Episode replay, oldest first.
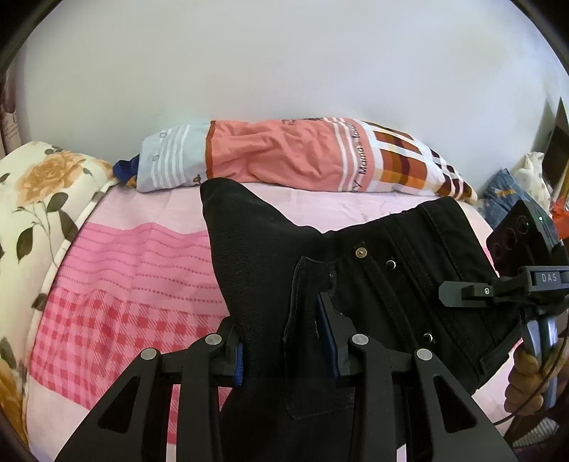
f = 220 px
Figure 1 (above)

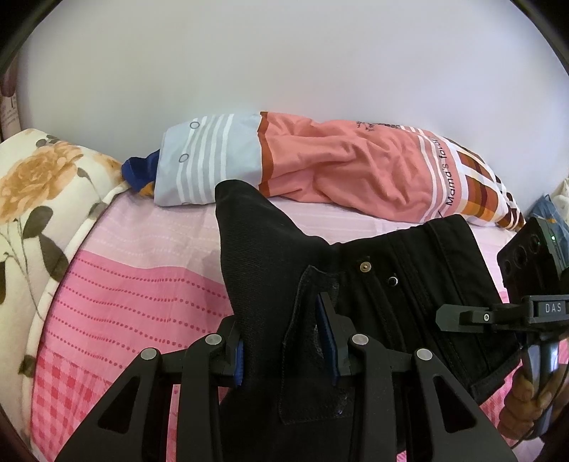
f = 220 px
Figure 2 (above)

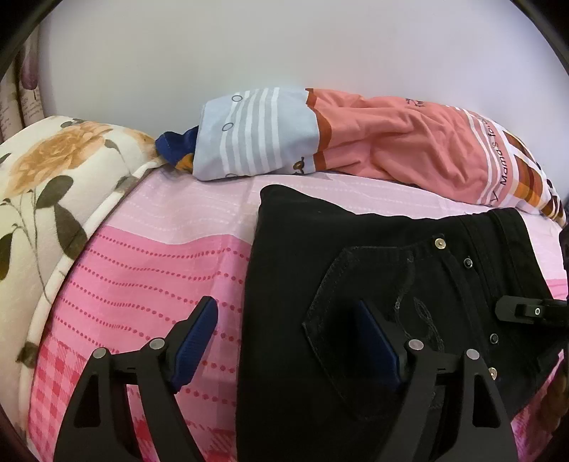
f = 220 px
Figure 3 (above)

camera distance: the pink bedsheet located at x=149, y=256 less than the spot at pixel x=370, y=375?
Nope
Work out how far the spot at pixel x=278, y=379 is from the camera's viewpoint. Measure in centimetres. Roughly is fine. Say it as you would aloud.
Nine centimetres
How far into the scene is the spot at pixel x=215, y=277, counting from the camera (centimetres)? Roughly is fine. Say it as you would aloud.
Fifteen centimetres
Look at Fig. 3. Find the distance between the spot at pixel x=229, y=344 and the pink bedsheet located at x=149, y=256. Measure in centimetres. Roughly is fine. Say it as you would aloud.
Eleven centimetres
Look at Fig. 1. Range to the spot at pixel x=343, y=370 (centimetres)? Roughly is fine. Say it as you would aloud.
Six centimetres
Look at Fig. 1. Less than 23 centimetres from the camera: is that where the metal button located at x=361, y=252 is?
Yep
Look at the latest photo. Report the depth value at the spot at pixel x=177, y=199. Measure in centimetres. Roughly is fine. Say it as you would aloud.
Twenty-two centimetres
